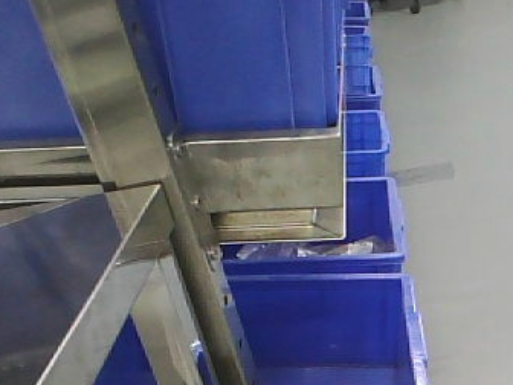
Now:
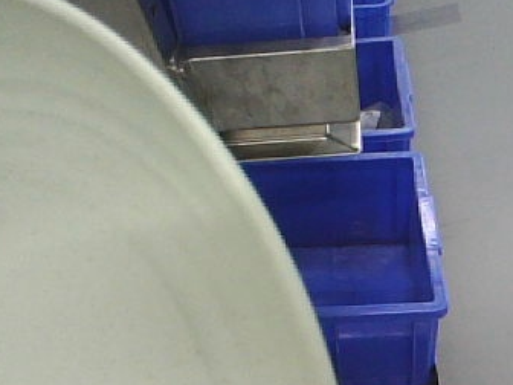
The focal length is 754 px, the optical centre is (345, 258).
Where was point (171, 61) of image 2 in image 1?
[169, 139]
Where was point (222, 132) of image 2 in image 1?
[212, 213]
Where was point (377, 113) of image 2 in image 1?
[370, 245]
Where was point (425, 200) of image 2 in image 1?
[413, 320]
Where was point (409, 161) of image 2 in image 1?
[399, 282]
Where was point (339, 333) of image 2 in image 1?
out of view
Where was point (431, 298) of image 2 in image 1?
out of view
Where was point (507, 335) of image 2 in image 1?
out of view
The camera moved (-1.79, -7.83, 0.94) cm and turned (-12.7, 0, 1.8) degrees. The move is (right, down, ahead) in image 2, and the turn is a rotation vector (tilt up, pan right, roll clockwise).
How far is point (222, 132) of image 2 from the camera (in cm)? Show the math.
Same point in image 1: (212, 213)
Lens distortion: small
With the camera's turn undone = (212, 213) rotated by (12.7, 0, -1.8) degrees = (203, 45)
Disparity in y = 45 - 132 = -87 px
Pixels from centre = 45 - 258 = -213 px
Depth = (focal length · move down - pixels from centre · move ahead) / disparity = (754 · (-7.83) - (-213) · 0.94) / (-87) = (-5903.82 - (-200.22)) / (-87) = -5703.6 / (-87) = 65.6 cm
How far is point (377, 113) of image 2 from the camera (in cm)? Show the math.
Same point in image 1: (370, 245)
Lens distortion: small
With the camera's turn undone = (370, 245) rotated by (12.7, 0, -1.8) degrees = (368, 74)
Disparity in y = 74 - 113 = -39 px
Pixels from centre = 74 - 258 = -184 px
Depth = (focal length · move down - pixels from centre · move ahead) / disparity = (754 · (-7.83) - (-184) · 0.94) / (-39) = (-5903.82 - (-172.96)) / (-39) = -5730.86 / (-39) = 146.9 cm
